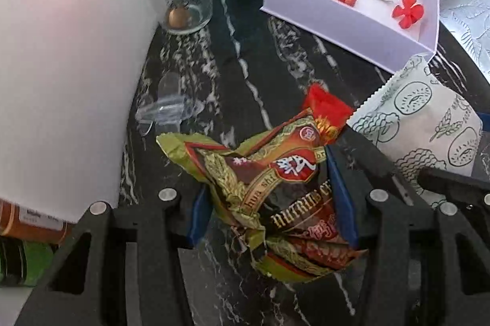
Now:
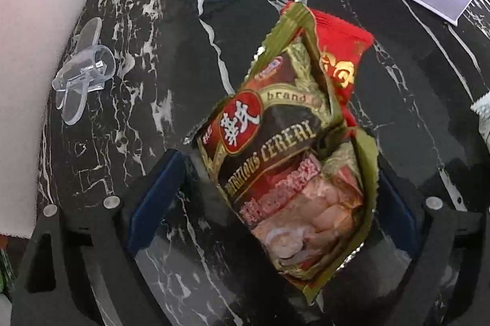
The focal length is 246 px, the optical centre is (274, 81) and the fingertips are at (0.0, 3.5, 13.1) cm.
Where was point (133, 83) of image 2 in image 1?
[204, 120]
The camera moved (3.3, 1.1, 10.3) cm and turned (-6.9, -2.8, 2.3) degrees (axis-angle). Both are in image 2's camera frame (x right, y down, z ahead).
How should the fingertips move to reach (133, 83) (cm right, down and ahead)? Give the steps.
Match in image 1: (204, 120)
Lens distortion: too large to triangulate
Depth ≈ 13.7 cm
Right of the camera ≈ -8.9 cm
Down from the camera ≈ 0.1 cm
From the fingertips = (right, down, depth) − fingertips = (-8.9, 0.1, 13.7) − (0.0, 3.5, 13.1) = (-8.9, -3.4, 0.6) cm
Between the fingers? no
